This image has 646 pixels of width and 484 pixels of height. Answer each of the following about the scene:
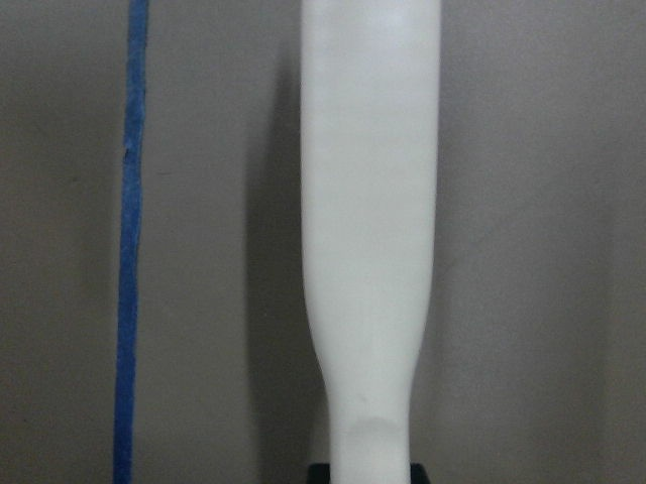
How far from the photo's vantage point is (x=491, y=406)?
0.761 ft

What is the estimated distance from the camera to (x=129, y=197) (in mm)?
229

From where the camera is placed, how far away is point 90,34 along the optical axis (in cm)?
22.4

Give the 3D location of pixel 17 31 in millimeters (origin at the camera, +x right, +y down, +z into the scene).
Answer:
(-148, -101, 224)

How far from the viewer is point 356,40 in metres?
0.126

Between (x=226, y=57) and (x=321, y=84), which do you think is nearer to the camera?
(x=321, y=84)

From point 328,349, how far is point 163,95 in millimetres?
157

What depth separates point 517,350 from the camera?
9.06 inches

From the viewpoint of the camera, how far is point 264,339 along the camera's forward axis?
233 mm

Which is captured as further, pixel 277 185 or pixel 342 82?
pixel 277 185

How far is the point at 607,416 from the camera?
9.09 inches

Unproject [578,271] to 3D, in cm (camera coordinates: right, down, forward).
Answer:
(12.4, 1.5, 22.7)

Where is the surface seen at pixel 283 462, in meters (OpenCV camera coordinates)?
(-0.021, 0.112, 0.235)

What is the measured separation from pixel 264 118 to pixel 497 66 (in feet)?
0.372

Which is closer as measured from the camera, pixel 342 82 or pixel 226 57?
pixel 342 82

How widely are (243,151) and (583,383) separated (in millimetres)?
203

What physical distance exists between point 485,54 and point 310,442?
208 millimetres

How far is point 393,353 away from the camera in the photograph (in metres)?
0.132

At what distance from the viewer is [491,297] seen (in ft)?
0.751

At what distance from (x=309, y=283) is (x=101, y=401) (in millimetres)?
162

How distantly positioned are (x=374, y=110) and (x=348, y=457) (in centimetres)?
9.9
